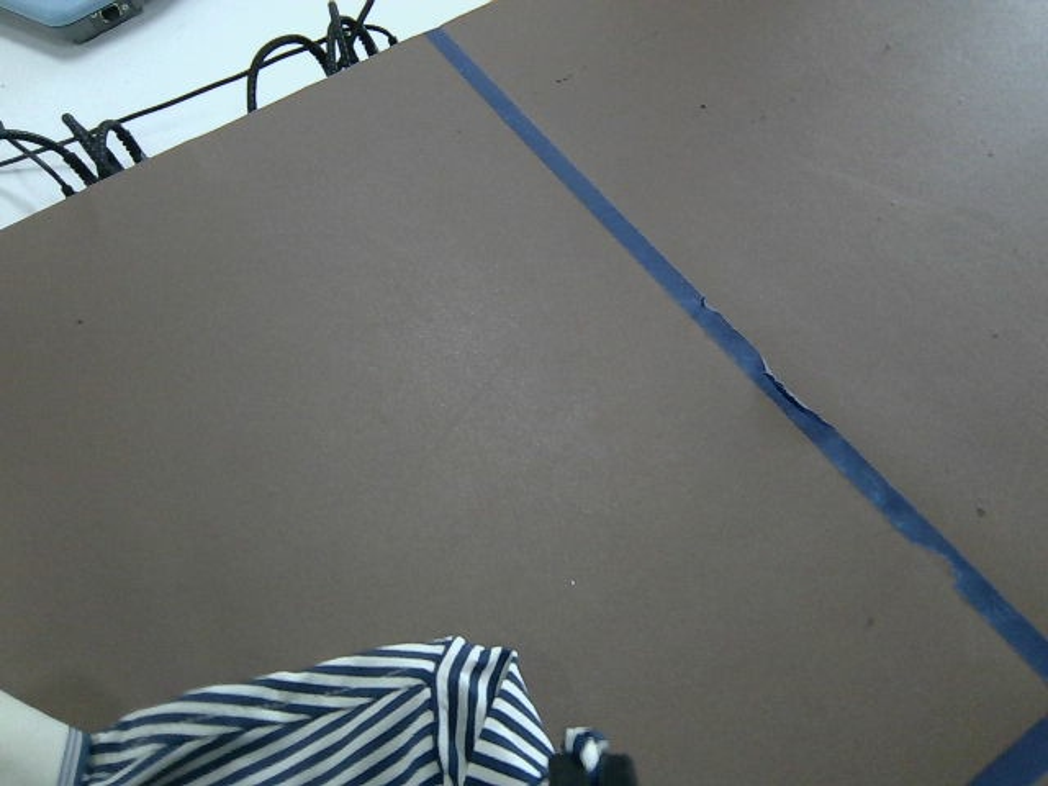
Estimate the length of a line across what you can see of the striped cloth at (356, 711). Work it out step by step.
Physical size ~ 12.3 cm
Edges: (138, 711), (534, 711)
Size in pixels = 534 - 138 = 396 px
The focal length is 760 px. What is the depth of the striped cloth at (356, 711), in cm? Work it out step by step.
Distance = focal length * physical size / size in pixels = 760 * 12.3 / 396 = 23.6 cm
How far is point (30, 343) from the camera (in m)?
0.319
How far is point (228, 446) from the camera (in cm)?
28.4
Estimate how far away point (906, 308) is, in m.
0.294
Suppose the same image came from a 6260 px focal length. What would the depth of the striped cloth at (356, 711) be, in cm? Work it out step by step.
Distance = focal length * physical size / size in pixels = 6260 * 12.3 / 396 = 194.4 cm
